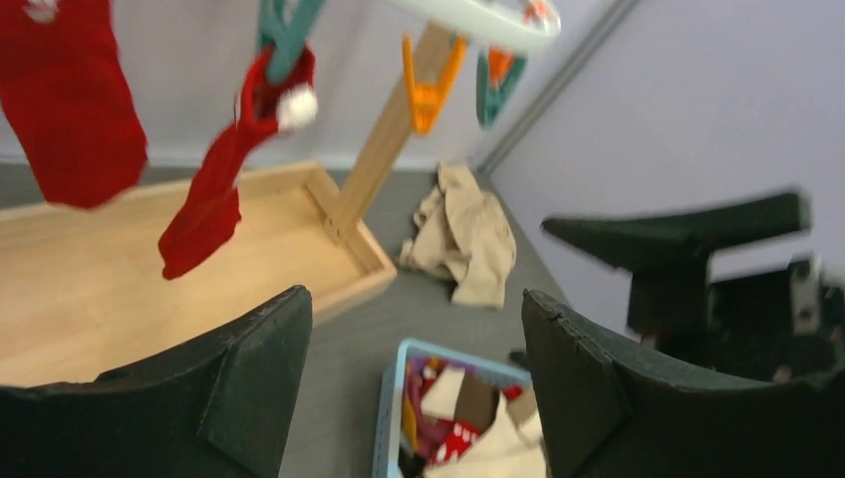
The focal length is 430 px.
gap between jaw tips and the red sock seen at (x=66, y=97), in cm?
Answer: about 25.5cm
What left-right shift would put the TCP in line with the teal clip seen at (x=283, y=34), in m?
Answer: 0.060m to the left
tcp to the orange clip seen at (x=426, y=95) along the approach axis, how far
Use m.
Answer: about 0.128m
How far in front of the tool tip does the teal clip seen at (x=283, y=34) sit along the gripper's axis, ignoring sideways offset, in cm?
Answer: about 11.2cm
